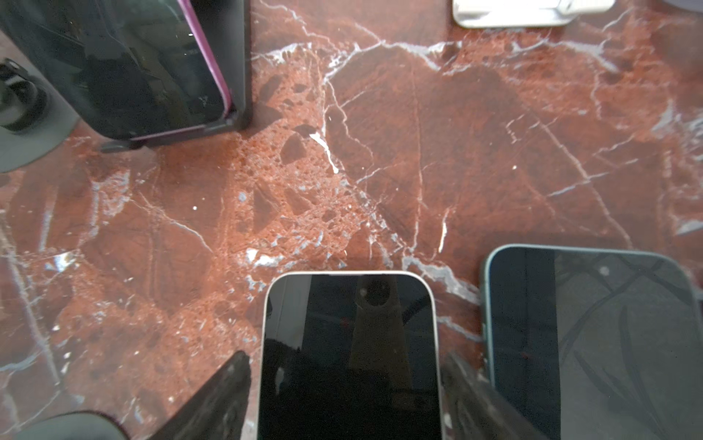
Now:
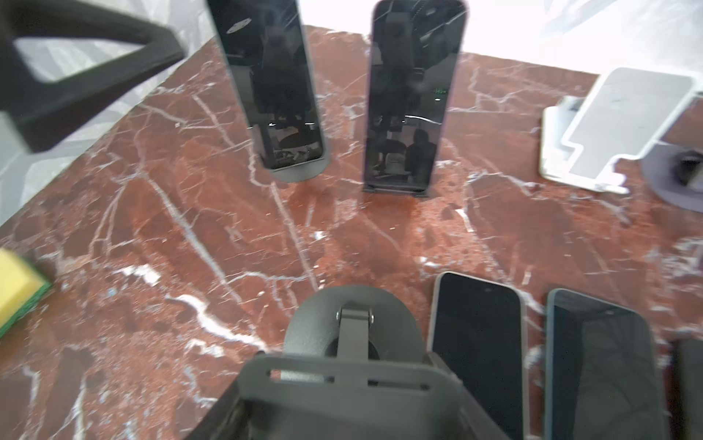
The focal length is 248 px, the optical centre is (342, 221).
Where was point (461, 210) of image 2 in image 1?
[318, 135]
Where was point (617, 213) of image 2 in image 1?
[596, 57]
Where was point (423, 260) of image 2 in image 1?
[252, 255]
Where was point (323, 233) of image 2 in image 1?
[70, 254]
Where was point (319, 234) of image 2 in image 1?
[62, 260]
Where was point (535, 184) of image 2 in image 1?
[447, 44]
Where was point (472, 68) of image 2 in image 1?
out of view
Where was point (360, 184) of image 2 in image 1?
hidden
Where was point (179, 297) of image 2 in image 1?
out of view
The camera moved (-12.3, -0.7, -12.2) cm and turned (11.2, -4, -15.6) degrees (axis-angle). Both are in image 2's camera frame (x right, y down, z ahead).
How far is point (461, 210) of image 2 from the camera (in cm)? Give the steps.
In image 1: (318, 135)
Lens distortion: small
Without the rotation = (318, 135) rotated by (-11.2, 4, 15.6) degrees = (352, 185)
Disparity in x = 352 - 461 = -109 px
Pixels from centre = 352 - 342 = 10 px
Depth = (focal length * move right - pixels from centre * move ahead) / disparity = (248 * (-12.3) - 10 * (-12.2)) / (-109) = (-3050.4 - (-122)) / (-109) = -2928.4 / (-109) = 26.9 cm
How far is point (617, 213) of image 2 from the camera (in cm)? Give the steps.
In image 1: (596, 57)
Lens distortion: small, but non-square pixels can throw off triangulation
Depth: about 25.2 cm
